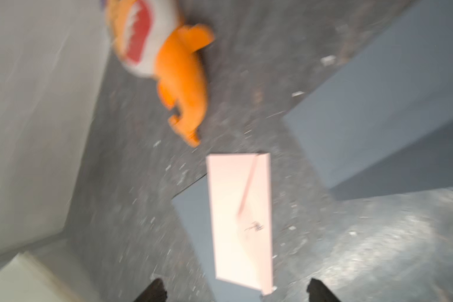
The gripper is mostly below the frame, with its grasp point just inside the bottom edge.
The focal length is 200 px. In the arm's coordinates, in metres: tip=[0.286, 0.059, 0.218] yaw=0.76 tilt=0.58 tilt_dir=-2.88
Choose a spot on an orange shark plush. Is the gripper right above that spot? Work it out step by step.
Orange shark plush: pixel (156, 44)
Where the gripper would land: (316, 186)
Error right in the image ~ -0.204 m
Error up in the image ~ 0.176 m
Image right, in the arm's axes = (cos(yaw), sin(yaw)) = (cos(0.76), sin(0.76)) = (0.725, 0.689)
Image up, in the arm's axes = (-sin(yaw), cos(yaw)) = (-0.689, 0.725)
Move = error right * image right + error up * image up = -0.204 * (0.725, 0.689) + 0.176 * (-0.689, 0.725) = (-0.269, -0.013) m
Goal = tip + move = (0.286, 0.059) + (-0.269, -0.013) = (0.017, 0.046) m
Length of the move = sqrt((-0.269)**2 + (-0.013)**2) = 0.269 m
Lined up (within 0.02 m)? 0.269 >= 0.02, so no
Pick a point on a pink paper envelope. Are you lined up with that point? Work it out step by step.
Pink paper envelope: pixel (239, 172)
Where the gripper would land: (316, 186)
Error right in the image ~ -0.121 m
Error up in the image ~ 0.009 m
Image right, in the arm's axes = (cos(yaw), sin(yaw)) = (cos(0.76), sin(0.76)) = (0.725, 0.689)
Image up, in the arm's axes = (-sin(yaw), cos(yaw)) = (-0.689, 0.725)
Move = error right * image right + error up * image up = -0.121 * (0.725, 0.689) + 0.009 * (-0.689, 0.725) = (-0.094, -0.077) m
Goal = tip + move = (0.286, 0.059) + (-0.094, -0.077) = (0.192, -0.018) m
Length of the move = sqrt((-0.094)**2 + (-0.077)**2) = 0.122 m
Lined up (within 0.02 m)? 0.122 >= 0.02, so no
